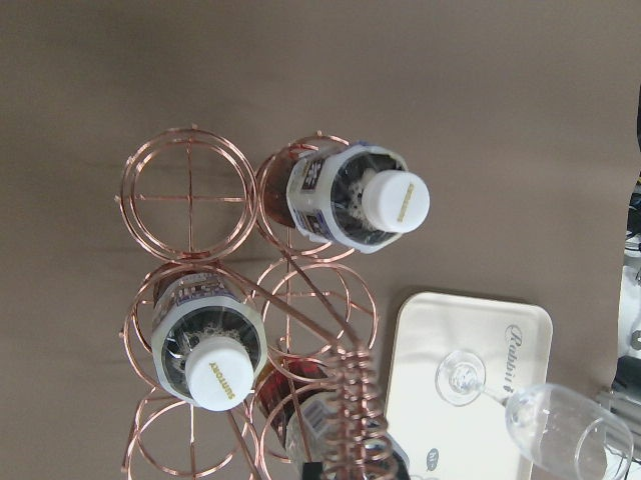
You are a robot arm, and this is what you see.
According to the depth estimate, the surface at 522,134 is 578 mm from the camera.
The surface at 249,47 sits 467 mm from the camera.
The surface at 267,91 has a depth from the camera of 475 mm.
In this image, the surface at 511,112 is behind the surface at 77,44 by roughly 152 mm.
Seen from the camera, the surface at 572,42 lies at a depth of 594 mm.
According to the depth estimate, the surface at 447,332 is 557 mm from the camera.
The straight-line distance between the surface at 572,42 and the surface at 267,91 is 408 mm.
